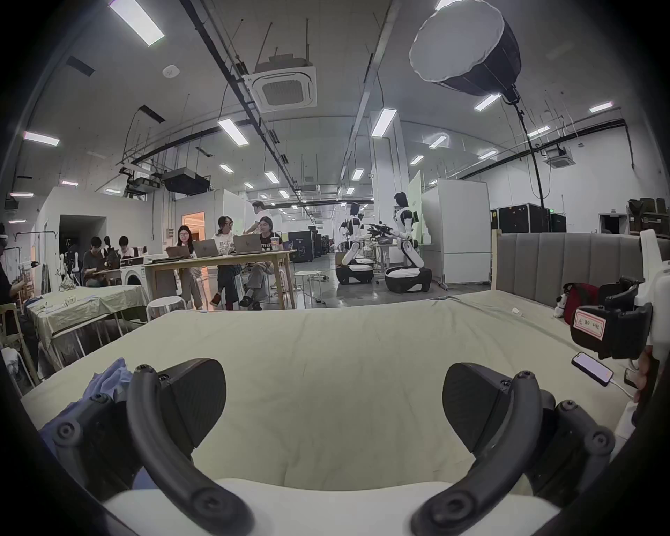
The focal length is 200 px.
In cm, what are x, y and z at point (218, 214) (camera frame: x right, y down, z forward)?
(-399.9, -186.5, 588.2)

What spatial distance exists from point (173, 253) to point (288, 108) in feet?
9.470

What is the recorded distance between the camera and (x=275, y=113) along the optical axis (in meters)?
4.669

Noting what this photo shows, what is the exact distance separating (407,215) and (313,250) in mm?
5783

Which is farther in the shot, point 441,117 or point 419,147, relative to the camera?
point 419,147

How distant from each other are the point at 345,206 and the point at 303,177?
2.867 meters

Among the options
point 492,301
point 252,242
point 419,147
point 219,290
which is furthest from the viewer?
point 419,147

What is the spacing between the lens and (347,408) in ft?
1.058

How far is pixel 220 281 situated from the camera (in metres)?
2.299

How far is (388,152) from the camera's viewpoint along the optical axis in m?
5.343

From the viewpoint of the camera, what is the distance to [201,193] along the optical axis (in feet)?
18.824

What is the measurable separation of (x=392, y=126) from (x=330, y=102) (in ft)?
6.964

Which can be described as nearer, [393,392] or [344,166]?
[393,392]

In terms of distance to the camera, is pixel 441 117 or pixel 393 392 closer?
pixel 393 392

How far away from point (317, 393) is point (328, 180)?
954.3cm

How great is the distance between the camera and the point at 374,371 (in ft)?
1.444

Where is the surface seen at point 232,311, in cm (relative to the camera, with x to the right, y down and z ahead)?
(-53.1, 22.3, 92.5)

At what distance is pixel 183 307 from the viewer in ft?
4.246

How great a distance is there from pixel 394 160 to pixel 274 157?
364.3 cm

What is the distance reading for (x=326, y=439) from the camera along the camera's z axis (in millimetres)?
247

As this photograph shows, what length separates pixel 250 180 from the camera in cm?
773.6

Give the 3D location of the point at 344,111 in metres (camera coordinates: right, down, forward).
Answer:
(0.259, -4.755, 4.774)

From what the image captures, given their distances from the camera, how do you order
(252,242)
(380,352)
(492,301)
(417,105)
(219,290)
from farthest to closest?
(417,105), (219,290), (252,242), (492,301), (380,352)
